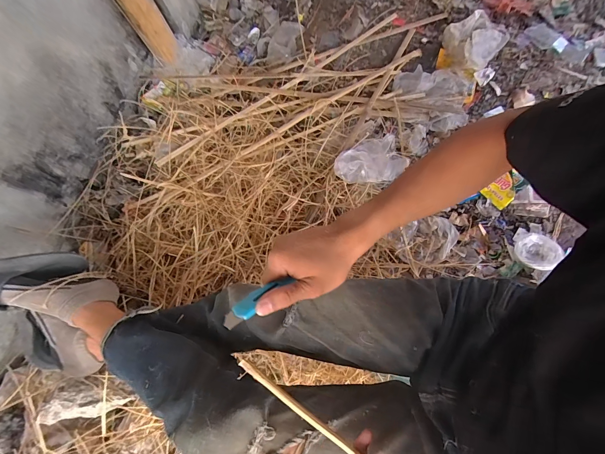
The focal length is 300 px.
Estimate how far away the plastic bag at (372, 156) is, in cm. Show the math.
Edges: (334, 161), (409, 161)
Actual size ≈ 21.3 cm
Apparent size = 409 - 334 = 75 px
Distance from the camera = focal length · actual size / apparent size = 300 · 21.3 / 75 = 85.2 cm
